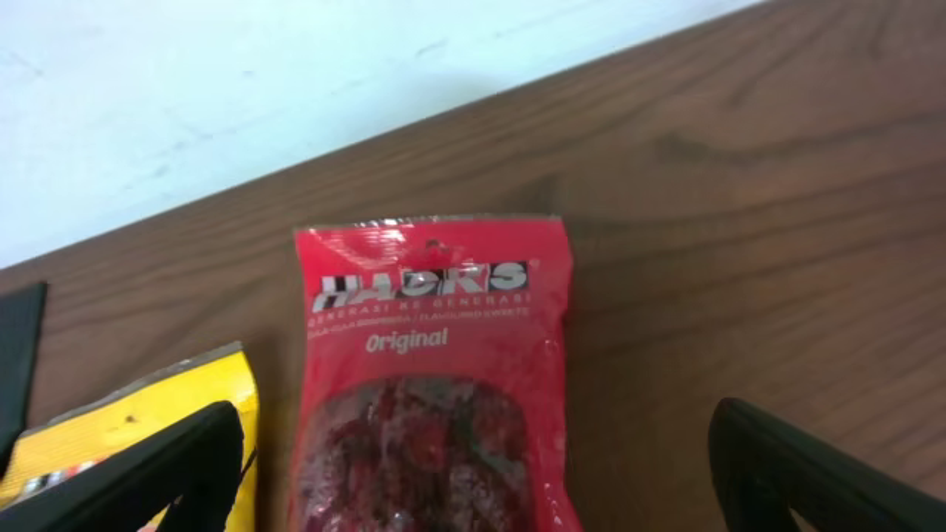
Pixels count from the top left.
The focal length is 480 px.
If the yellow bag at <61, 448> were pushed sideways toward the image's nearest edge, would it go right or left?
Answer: left
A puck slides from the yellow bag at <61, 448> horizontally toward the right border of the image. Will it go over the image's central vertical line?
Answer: yes
